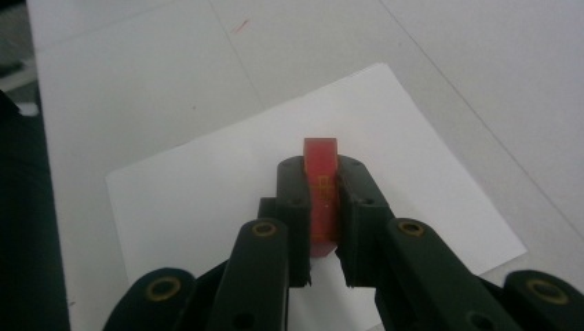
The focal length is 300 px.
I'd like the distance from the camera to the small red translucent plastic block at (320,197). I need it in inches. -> 3.6 in
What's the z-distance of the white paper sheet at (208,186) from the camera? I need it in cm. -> 13.7 cm
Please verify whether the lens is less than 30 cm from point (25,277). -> Yep
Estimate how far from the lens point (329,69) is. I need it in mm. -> 159 mm
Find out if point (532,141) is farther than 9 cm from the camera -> Yep
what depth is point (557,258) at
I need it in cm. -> 11.7 cm
